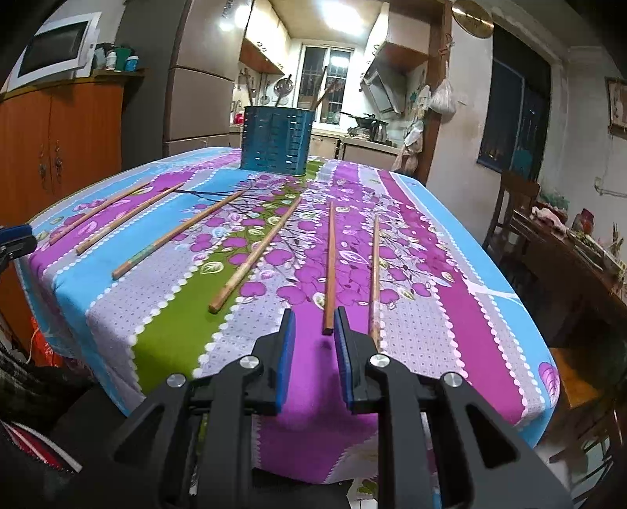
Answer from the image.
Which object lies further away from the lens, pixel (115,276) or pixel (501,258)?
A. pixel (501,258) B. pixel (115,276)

A

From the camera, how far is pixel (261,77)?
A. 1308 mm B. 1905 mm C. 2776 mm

C

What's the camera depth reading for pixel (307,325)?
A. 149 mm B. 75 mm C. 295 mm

A

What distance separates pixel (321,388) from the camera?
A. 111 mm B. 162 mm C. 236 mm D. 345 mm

A

